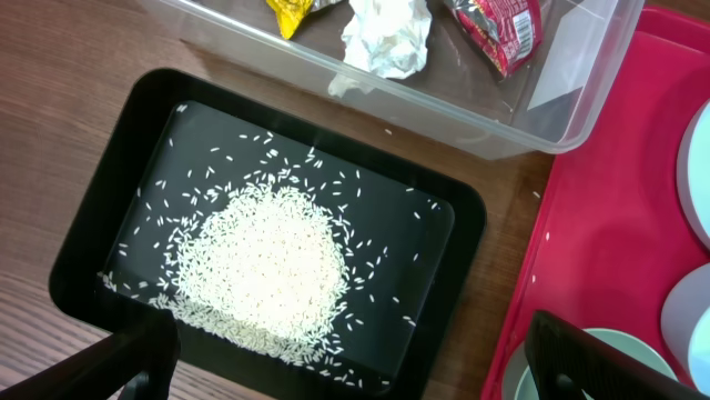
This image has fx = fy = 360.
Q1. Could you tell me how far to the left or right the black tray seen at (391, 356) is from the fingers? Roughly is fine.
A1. 3cm to the right, approximately.

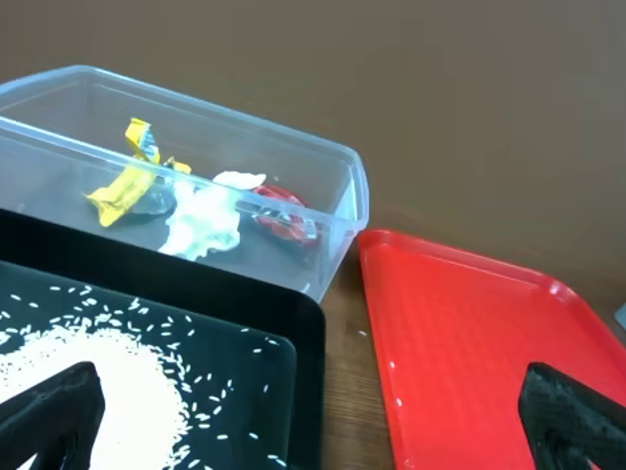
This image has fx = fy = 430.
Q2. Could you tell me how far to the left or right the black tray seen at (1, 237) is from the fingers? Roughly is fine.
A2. 23cm to the left, approximately.

